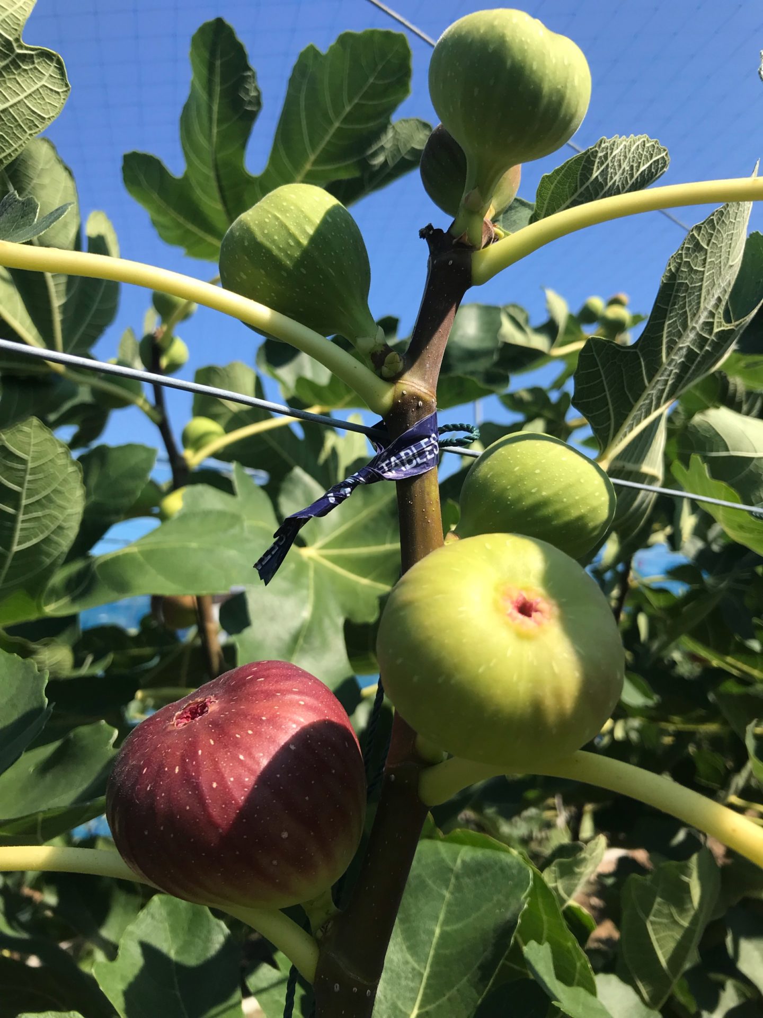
How far is the fig stem at (243,435) beyond the purple ribbon tag at (379,468) as seen from the camera? Reply in plain English.
Subtracting the depth of the purple ribbon tag at (379,468) from that of the fig stem at (243,435) gives 11.2 inches.
what is distance between the green fig at (503,651) and the purple ribbon tag at (379,468)
Reply in plain English.
The green fig at (503,651) and the purple ribbon tag at (379,468) are 2.7 inches apart.
which is nearer, the point at (469,592) or the point at (502,27)
Reply in plain English.
Of the point at (502,27) and the point at (469,592), the one nearer the lens is the point at (469,592).
What is the Euclidean distance between the point at (589,482) and the fig stem at (243,435)? Reply in plain English.
The distance of the point at (589,482) from the fig stem at (243,435) is about 11.9 inches.
